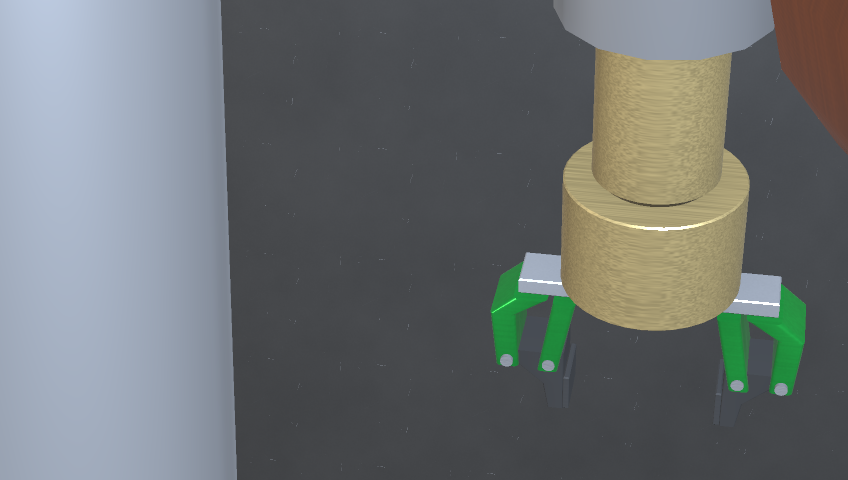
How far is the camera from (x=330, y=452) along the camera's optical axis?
3.151ft

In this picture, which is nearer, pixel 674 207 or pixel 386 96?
pixel 674 207

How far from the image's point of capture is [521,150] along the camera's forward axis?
2.923 feet

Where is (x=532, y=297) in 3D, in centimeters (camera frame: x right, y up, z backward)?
(3.8, -2.0, -60.7)

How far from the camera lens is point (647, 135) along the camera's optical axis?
0.548 metres

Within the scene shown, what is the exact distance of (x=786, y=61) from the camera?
11.49 inches

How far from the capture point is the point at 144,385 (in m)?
0.308

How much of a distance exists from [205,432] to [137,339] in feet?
0.094

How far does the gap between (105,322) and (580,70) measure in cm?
59.7

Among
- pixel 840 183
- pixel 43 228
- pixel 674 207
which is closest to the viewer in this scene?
pixel 43 228

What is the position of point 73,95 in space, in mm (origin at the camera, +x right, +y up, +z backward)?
(-57, 24, -285)

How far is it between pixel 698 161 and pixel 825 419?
40.3 cm

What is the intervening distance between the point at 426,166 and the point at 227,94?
109mm

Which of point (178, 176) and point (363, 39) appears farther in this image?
point (363, 39)

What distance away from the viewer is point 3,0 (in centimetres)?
27.7

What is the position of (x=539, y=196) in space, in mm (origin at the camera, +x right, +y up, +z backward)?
(59, 22, -898)

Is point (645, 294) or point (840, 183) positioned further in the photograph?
point (840, 183)

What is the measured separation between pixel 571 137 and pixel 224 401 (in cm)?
57.0

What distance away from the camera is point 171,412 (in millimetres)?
314

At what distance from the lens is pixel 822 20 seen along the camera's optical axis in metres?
0.256

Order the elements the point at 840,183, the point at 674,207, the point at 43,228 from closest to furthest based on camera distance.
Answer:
the point at 43,228 < the point at 674,207 < the point at 840,183

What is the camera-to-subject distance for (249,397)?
3.134 ft
